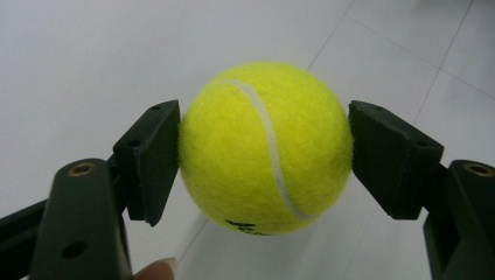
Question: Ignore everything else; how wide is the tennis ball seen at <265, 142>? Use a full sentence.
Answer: The span of the tennis ball seen at <265, 142> from edge to edge is 55 millimeters.

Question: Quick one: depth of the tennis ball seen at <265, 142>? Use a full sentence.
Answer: The distance from the camera to the tennis ball seen at <265, 142> is 63 millimeters.

